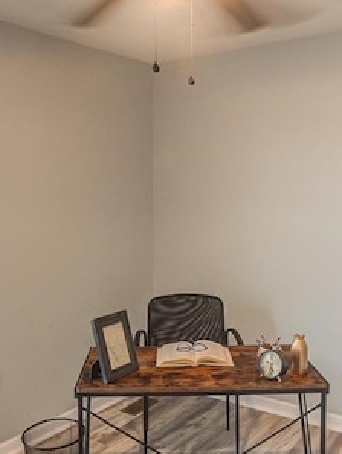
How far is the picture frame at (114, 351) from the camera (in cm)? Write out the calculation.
Edge pixels: (107, 314), (121, 379)
Real size: about 25.2 cm
Size in pixels = sqrt((121 - 107)^2 + (379 - 314)^2) = 66 px
Focal length: about 570 px
Distance from the camera = focal length * real size / size in pixels = 570 * 25.2 / 66 = 217.6 cm
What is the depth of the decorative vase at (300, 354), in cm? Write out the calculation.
Edge pixels: (298, 333), (300, 375)
Real size: about 16.3 cm
Size in pixels = sqrt((300 - 298)^2 + (375 - 333)^2) = 42 px
Distance from the camera = focal length * real size / size in pixels = 570 * 16.3 / 42 = 221.2 cm
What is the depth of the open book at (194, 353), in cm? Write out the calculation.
Edge pixels: (156, 354), (230, 352)
Real size: about 30.1 cm
Size in pixels = sqrt((230 - 156)^2 + (354 - 352)^2) = 74 px
Distance from the camera = focal length * real size / size in pixels = 570 * 30.1 / 74 = 231.9 cm
